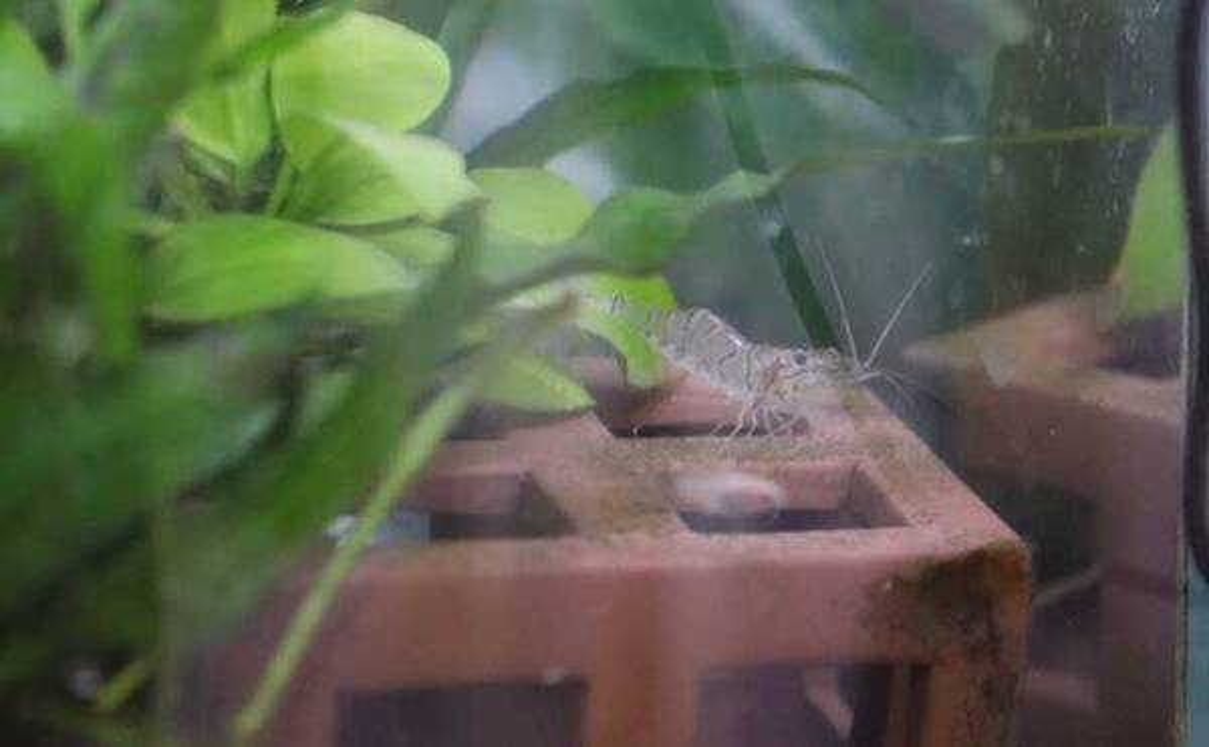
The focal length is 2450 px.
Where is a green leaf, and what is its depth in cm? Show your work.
Location: (319, 462)
Edges: (178, 631), (476, 232)
Apparent size = sqrt((476 - 178)^2 + (631 - 232)^2) = 498 px
True size: about 5.4 cm
Depth = focal length * true size / apparent size = 2450 * 5.4 / 498 = 26.6 cm
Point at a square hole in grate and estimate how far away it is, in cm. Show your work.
Location: (782, 498)
Edges: (672, 498), (893, 506)
Apparent size = sqrt((893 - 672)^2 + (506 - 498)^2) = 221 px
True size: about 3.1 cm
Depth = focal length * true size / apparent size = 2450 * 3.1 / 221 = 34.4 cm
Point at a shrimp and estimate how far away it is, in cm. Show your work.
Location: (764, 367)
Edges: (615, 311), (893, 375)
Apparent size = sqrt((893 - 615)^2 + (375 - 311)^2) = 285 px
True size: about 4.4 cm
Depth = focal length * true size / apparent size = 2450 * 4.4 / 285 = 37.8 cm
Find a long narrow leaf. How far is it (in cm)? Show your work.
Location: (629, 105)
Edges: (468, 158), (859, 81)
Apparent size = sqrt((859 - 468)^2 + (158 - 81)^2) = 399 px
True size: about 5.7 cm
Depth = focal length * true size / apparent size = 2450 * 5.7 / 399 = 35.0 cm
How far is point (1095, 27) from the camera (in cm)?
36.9
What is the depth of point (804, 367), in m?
0.380
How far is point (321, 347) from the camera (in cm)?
28.2
